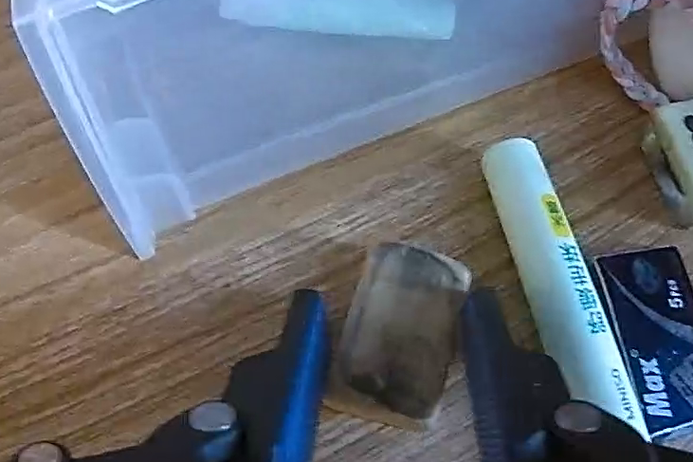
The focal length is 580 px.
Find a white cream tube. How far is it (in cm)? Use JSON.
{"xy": [547, 256], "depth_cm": 12.8}
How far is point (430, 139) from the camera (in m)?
0.16
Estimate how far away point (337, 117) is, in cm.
14.0
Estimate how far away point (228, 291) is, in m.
0.13
